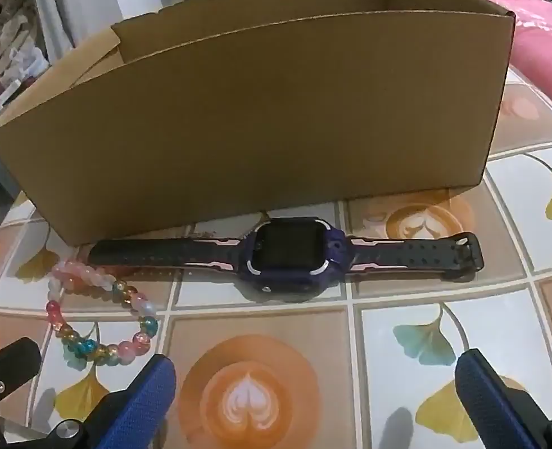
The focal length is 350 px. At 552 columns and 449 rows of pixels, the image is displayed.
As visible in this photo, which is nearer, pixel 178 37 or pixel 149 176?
pixel 149 176

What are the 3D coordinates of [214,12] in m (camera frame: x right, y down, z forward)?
(-0.067, -0.217, 0.301)

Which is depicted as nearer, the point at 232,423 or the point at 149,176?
the point at 232,423

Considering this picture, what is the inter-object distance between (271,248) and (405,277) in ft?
0.227

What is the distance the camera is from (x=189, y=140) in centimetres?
16.9

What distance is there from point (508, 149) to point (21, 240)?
411 mm

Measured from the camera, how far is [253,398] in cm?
13.9

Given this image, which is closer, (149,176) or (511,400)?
(511,400)

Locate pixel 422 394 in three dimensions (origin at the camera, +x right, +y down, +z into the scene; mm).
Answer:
(61, 71, 123)

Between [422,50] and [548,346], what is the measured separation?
147mm

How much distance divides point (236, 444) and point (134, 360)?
72mm

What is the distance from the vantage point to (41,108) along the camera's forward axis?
145 millimetres

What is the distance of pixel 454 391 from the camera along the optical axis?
120 millimetres

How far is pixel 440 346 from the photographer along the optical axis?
0.135 m

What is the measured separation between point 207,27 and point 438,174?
0.273 meters

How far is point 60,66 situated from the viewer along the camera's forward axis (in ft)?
0.744

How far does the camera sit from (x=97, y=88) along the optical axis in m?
0.141

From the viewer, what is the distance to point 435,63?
135mm

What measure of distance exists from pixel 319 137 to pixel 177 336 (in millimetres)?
125

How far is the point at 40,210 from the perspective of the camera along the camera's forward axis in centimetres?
20.3

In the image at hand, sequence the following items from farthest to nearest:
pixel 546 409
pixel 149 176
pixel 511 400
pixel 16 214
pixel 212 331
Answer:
pixel 16 214 → pixel 149 176 → pixel 212 331 → pixel 546 409 → pixel 511 400

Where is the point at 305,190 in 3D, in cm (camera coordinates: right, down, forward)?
(1.7, -2.0, 20.0)

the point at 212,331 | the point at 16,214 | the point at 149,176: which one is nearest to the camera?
the point at 212,331
